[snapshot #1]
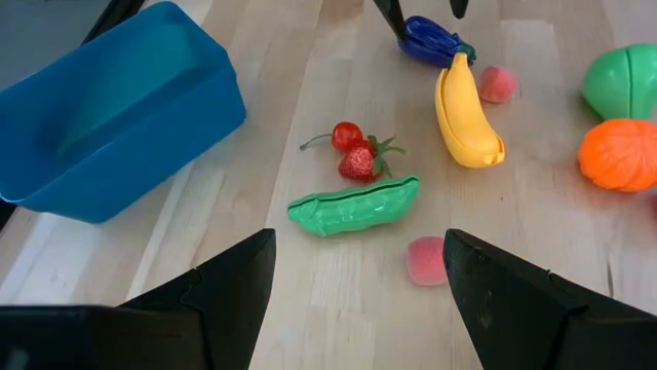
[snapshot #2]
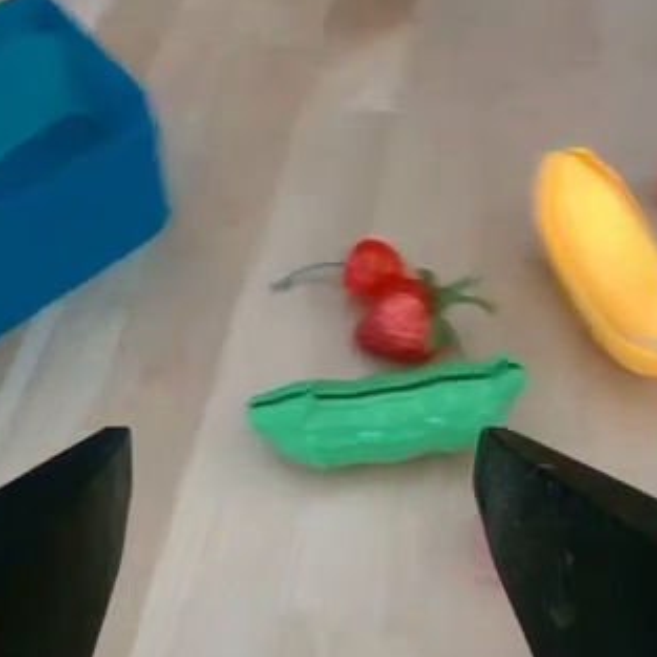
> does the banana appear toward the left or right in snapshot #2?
Right
